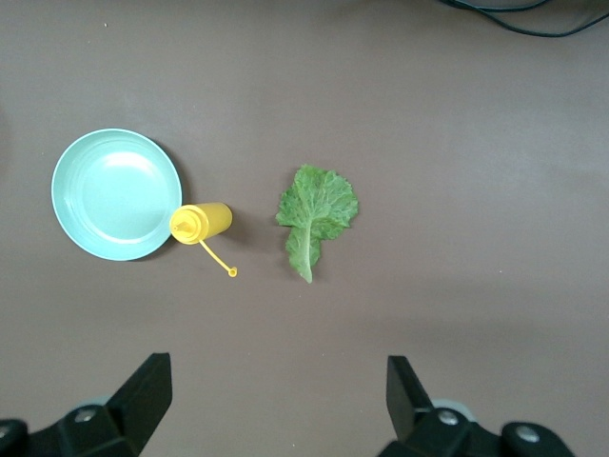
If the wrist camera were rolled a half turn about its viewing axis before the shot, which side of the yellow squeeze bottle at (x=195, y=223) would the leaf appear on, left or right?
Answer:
Left.
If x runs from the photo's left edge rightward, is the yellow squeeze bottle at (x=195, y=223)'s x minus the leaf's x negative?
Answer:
Yes.
